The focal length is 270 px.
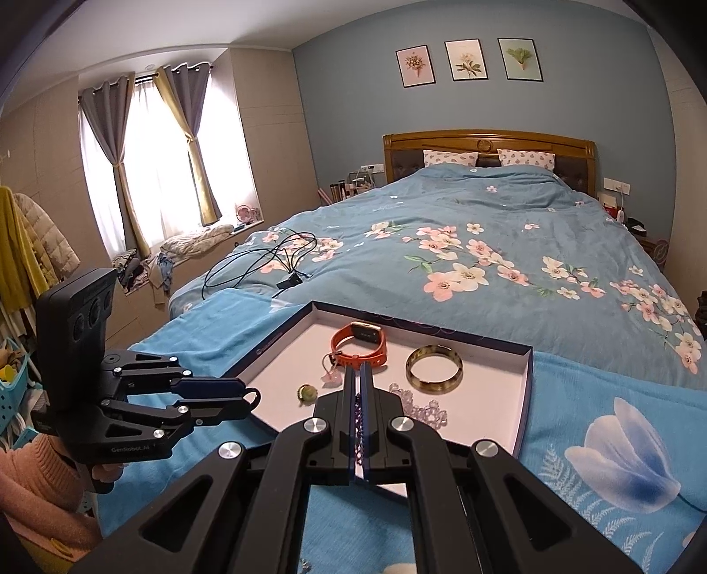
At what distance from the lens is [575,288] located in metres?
0.492

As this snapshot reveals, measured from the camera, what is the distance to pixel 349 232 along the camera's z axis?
103.1 cm

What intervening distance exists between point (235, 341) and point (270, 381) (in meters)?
0.109

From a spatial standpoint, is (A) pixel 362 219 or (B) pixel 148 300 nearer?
(A) pixel 362 219

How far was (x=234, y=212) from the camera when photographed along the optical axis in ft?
7.944

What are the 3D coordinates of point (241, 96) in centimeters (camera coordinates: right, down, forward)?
(-104.9, -194.1, 178.5)

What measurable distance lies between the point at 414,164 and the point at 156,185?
2276mm

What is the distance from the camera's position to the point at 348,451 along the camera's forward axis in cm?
7.0

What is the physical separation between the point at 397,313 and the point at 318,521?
1.289ft

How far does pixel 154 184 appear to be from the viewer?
5.673 ft

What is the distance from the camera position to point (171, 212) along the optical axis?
196.2 cm

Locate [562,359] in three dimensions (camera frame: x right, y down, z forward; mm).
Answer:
(232, 60, 234)

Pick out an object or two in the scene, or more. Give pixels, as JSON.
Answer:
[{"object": "beads", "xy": [358, 419]}]

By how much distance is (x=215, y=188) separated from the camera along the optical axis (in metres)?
2.183

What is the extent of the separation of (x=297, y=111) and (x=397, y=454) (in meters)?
3.163

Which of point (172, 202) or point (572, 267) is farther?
point (172, 202)

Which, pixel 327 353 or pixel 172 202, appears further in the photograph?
pixel 172 202

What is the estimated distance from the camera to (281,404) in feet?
0.895
